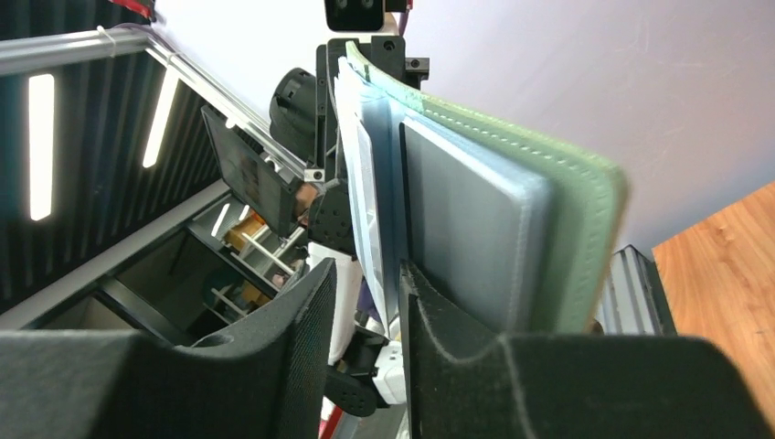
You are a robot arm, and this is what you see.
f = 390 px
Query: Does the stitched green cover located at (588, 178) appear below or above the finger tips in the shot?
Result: above
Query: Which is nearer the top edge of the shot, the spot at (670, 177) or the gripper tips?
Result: the spot at (670, 177)
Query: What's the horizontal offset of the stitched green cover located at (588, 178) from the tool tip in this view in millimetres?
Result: 43 millimeters to the right
